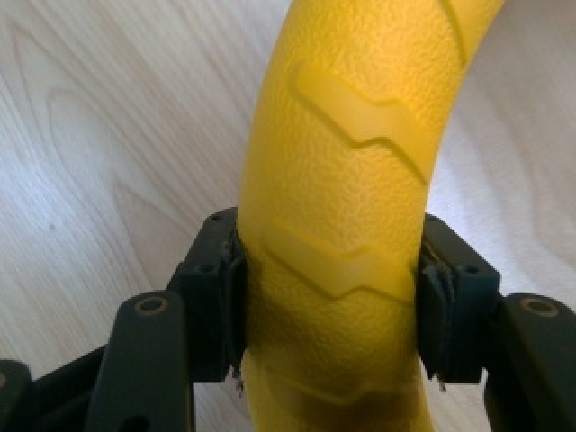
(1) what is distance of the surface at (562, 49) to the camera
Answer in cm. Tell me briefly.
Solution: Roughly 14.0 cm from the viewpoint.
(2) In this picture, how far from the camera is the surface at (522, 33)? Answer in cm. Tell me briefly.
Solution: Roughly 14.0 cm from the viewpoint.
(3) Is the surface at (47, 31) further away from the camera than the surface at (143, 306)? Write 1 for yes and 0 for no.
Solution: 1
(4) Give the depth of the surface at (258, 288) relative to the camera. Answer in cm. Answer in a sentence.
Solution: It's about 7.9 cm away.
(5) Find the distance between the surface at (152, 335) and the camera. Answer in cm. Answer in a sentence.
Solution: The depth is 6.3 cm.
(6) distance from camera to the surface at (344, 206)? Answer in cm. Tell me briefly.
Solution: Estimated at 6.9 cm.
